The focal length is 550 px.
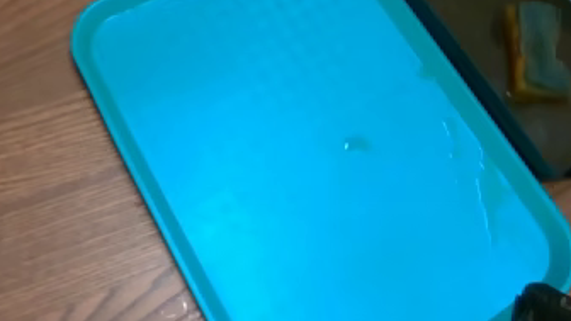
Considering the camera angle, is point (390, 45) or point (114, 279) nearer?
point (114, 279)

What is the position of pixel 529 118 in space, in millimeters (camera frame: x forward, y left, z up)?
(532, -228, 41)

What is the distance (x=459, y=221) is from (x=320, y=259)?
12.8 centimetres

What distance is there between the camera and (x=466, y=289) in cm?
47.3

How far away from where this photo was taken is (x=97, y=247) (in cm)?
42.4

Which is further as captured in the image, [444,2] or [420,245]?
[444,2]

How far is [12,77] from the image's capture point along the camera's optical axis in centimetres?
44.8

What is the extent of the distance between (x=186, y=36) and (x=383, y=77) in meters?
0.186

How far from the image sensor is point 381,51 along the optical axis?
52.4 cm

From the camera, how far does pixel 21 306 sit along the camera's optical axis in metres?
0.401

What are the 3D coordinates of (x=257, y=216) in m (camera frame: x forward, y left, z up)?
(0.455, 0.024, -0.045)

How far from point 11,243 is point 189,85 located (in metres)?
0.191

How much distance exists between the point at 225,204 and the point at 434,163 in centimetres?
18.9

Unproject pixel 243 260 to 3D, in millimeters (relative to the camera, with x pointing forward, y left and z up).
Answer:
(443, 34, -78)

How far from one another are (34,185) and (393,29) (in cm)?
35.3

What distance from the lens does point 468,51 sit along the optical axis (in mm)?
540

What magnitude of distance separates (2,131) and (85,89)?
0.075 meters

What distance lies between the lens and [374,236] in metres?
0.470

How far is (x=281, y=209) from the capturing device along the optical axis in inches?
18.14

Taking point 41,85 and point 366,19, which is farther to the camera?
point 366,19

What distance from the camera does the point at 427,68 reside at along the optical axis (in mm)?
528
